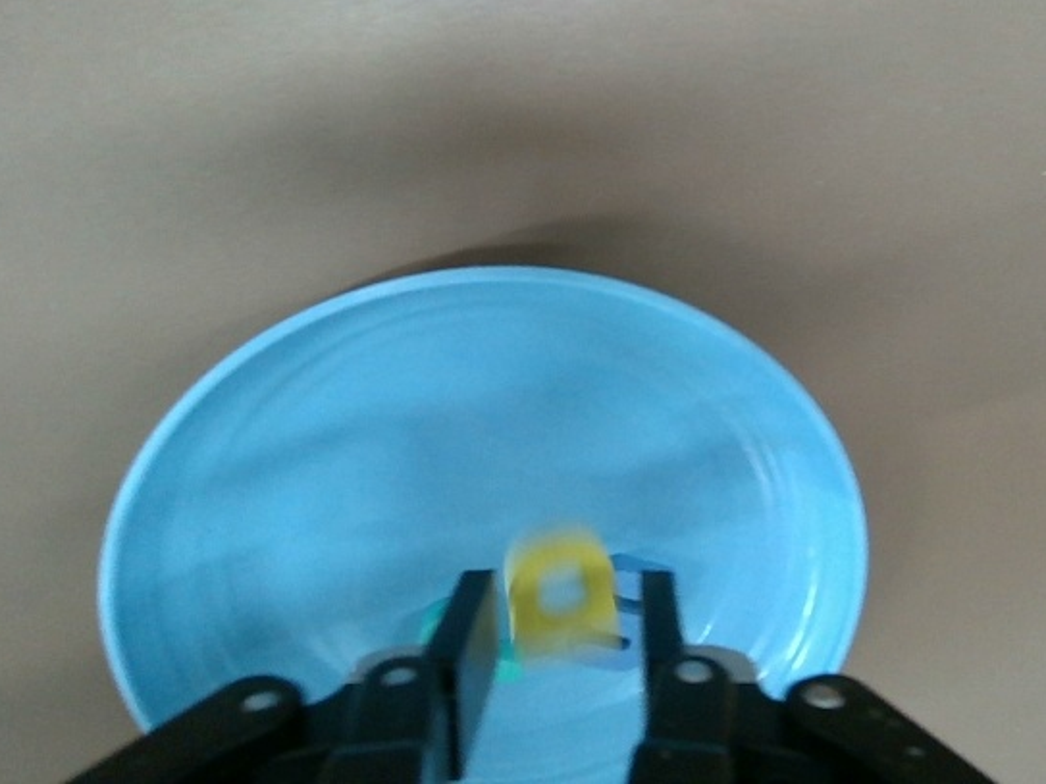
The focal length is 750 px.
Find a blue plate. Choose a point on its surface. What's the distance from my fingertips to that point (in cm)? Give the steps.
Where the fingertips would meet: at (565, 612), depth ≈ 16.4 cm
Blue plate: at (428, 418), depth ≈ 19.5 cm
Ahead = object depth - fingertip depth = 19.5 - 16.4 = 3.1 cm
Right of the fingertips ≈ -3.8 cm
Down from the fingertips ≈ -3.9 cm
Straight-line distance = sqrt(ahead^2 + right^2 + down^2) = sqrt(3.1^2 + (-3.8)^2 + (-3.9)^2) = 6.3 cm
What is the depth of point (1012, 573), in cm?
25.2
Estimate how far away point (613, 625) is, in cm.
15.2
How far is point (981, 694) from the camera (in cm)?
27.0
